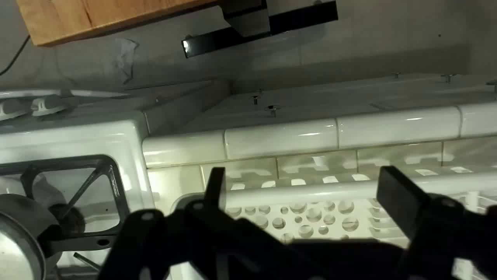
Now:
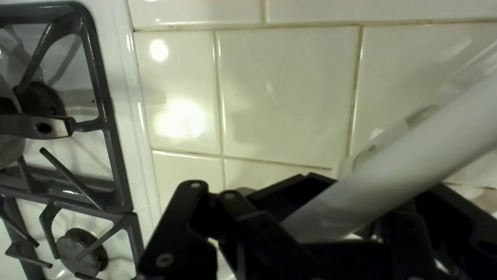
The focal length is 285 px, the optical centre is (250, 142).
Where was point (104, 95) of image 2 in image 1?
[126, 208]
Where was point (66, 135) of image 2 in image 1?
hidden
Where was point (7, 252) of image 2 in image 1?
out of view
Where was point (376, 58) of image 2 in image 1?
[285, 169]
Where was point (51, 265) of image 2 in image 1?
out of view
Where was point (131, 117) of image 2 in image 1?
hidden
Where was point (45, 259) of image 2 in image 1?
out of view
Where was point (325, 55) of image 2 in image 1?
[261, 171]
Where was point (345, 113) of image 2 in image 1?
hidden
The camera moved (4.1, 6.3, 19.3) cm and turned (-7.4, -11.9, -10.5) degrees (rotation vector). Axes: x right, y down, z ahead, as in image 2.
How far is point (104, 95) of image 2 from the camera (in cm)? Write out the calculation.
Match in image 1: (126, 208)
Lens distortion: small
Corrected for the turn = (126, 208) rotated by (7.4, 11.9, 10.5) degrees = (187, 151)
Parallax in x = 187 - 104 = 83 px
Pixels from centre = 187 - 250 = -63 px
Depth = (focal length * move right - pixels from centre * move ahead) / parallax = (285 * 4.1 - (-63) * 19.3) / 83 = (1168.5 - (-1215.9)) / 83 = 2384.4 / 83 = 28.7 cm
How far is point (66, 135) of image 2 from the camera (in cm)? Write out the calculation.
Match in image 1: hidden, so can't triangulate
Estimated depth: about 23.2 cm
